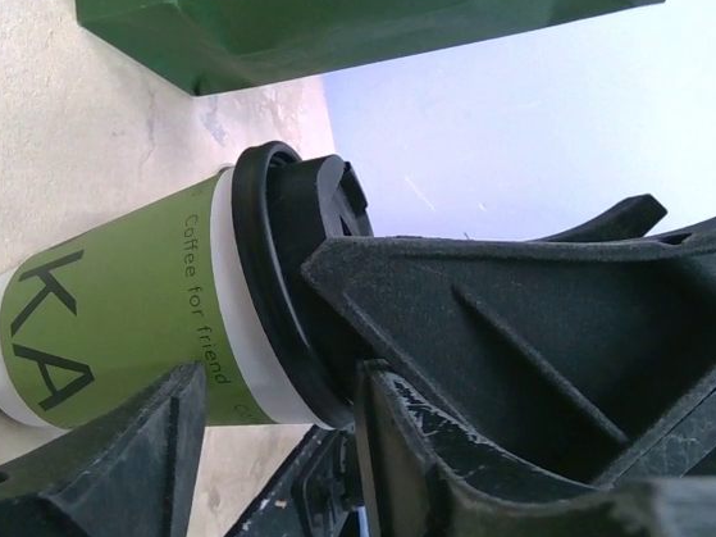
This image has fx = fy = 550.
Checking: how far is the point at x=515, y=345 from my camera right now? Round it.
=> roughly 13 centimetres
Checking: how far is the point at x=491, y=364 from my camera right now? Round it.
=> roughly 13 centimetres
Checking: how far is the point at x=108, y=203 from my camera right now? Round it.
=> roughly 25 centimetres
Checking: how far is the point at x=155, y=408 from my camera right now? Round it.
=> roughly 10 centimetres
Checking: how far is the point at x=390, y=8 from my camera right now? Round it.
=> roughly 26 centimetres
